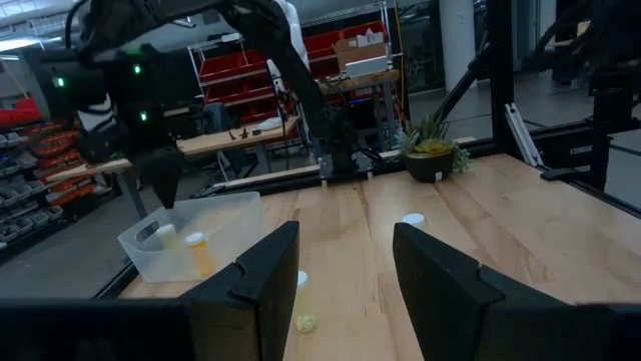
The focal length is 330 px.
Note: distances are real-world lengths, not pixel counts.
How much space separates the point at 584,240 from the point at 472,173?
0.926 feet

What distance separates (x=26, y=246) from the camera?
3.553 m

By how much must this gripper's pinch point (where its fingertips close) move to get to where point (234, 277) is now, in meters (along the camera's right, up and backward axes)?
(-0.028, 0.000, 0.042)

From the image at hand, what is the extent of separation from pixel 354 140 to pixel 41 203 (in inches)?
182.08

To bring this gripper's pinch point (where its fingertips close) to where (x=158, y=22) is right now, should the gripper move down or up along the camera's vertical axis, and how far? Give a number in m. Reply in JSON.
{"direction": "up", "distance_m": 0.234}

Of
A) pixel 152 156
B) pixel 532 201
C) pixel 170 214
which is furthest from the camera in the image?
pixel 170 214

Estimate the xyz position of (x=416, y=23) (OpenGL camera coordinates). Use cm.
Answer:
(124.3, 213.3, -429.4)

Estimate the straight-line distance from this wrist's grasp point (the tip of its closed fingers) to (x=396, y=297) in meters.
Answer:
0.286

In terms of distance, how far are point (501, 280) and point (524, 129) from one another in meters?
0.730

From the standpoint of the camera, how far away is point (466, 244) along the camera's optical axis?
0.433m

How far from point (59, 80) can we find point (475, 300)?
0.449m

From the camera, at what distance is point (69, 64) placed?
0.358 metres

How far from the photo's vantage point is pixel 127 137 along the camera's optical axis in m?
0.421

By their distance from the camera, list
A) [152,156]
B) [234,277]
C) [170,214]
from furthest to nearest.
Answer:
1. [170,214]
2. [152,156]
3. [234,277]

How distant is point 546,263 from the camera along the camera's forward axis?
1.212 feet

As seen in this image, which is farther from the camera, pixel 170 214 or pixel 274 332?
pixel 170 214

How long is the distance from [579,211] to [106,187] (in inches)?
205.21

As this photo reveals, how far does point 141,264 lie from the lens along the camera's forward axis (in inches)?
19.36

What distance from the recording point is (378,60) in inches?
87.81

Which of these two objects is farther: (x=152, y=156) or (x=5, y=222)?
(x=5, y=222)

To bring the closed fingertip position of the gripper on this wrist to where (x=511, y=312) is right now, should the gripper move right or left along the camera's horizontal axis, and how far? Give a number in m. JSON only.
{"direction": "right", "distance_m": 0.021}

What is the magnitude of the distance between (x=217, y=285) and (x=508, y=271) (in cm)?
39.2

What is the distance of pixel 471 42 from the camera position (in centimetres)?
416.3

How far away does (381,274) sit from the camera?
409 millimetres

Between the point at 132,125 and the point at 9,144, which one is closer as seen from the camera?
the point at 132,125

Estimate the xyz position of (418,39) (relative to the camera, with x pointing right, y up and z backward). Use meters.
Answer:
(1.284, 1.941, -4.346)

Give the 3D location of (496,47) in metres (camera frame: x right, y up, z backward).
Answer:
(0.365, 0.286, -0.676)
